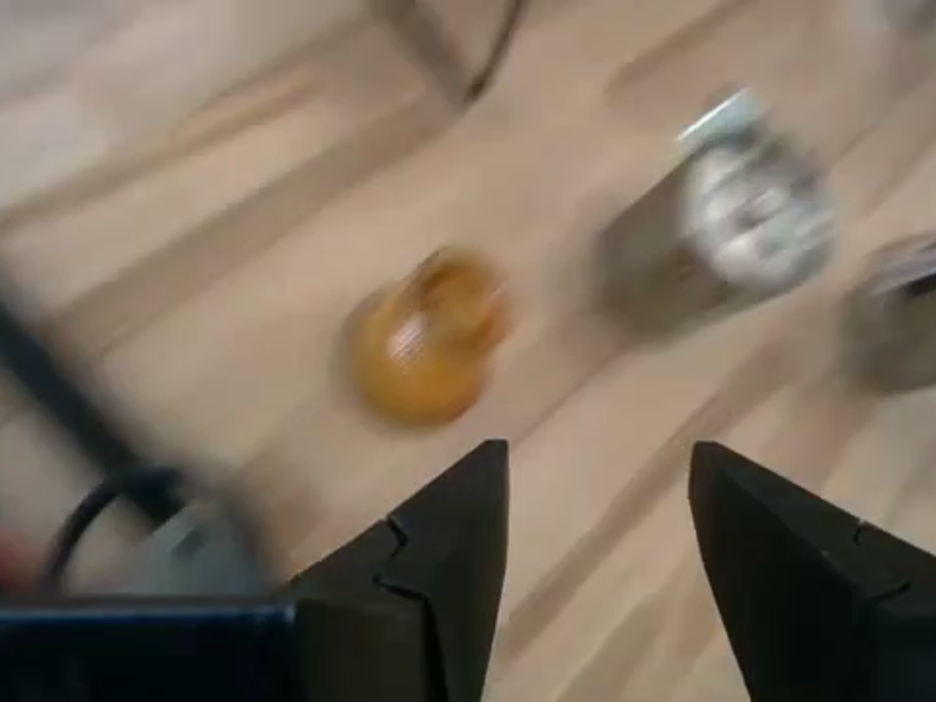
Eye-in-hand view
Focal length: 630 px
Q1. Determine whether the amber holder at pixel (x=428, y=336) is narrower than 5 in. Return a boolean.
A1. True

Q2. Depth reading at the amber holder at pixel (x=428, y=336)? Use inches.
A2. 9.0

